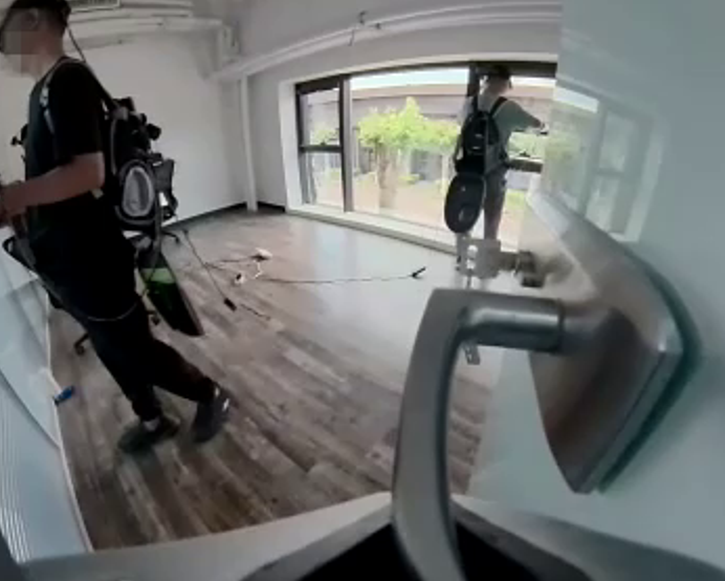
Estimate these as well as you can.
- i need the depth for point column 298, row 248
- That's 3.38 metres.
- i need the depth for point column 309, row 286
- That's 2.60 metres.
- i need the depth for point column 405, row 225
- That's 3.67 metres.
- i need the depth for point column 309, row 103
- That's 4.16 metres.
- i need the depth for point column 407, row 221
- That's 3.80 metres.
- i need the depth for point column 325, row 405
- That's 1.44 metres.
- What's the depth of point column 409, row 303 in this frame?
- Point column 409, row 303 sits about 2.28 metres away.
